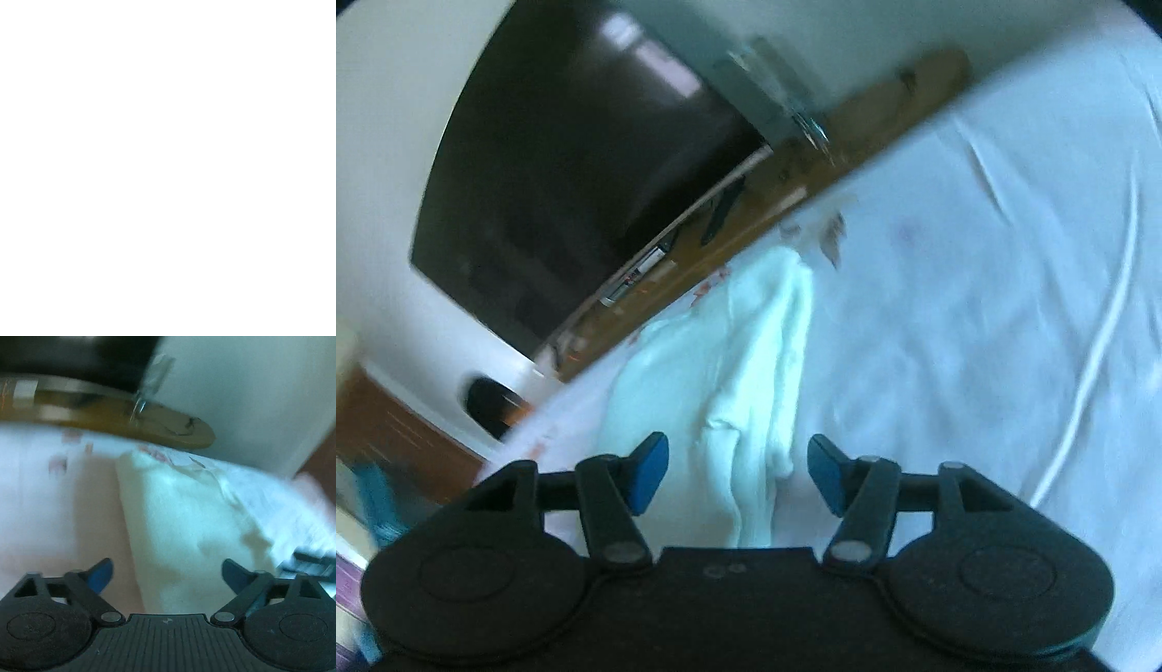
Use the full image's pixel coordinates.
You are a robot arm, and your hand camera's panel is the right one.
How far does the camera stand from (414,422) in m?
2.467

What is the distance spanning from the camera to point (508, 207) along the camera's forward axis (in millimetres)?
839

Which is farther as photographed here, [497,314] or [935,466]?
[497,314]

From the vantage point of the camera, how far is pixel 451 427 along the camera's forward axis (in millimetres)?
2722

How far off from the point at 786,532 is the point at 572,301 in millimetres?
1085

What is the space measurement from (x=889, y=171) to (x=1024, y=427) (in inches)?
10.19

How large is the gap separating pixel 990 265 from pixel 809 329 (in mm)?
119

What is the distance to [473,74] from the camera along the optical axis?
54.7 cm

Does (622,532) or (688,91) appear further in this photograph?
(688,91)

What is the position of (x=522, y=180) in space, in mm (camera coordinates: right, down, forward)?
(-540, -428, 780)

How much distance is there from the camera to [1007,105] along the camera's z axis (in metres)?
0.220

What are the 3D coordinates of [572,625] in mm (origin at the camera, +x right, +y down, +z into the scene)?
(-23, 37, 39)

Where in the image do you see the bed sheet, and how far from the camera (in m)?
(981, 310), 0.157 m

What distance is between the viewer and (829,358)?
214 mm

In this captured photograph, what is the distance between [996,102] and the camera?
0.234m

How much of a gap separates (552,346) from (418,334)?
1.412 meters

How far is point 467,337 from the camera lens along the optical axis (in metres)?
1.736

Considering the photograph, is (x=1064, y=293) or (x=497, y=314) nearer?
(x=1064, y=293)
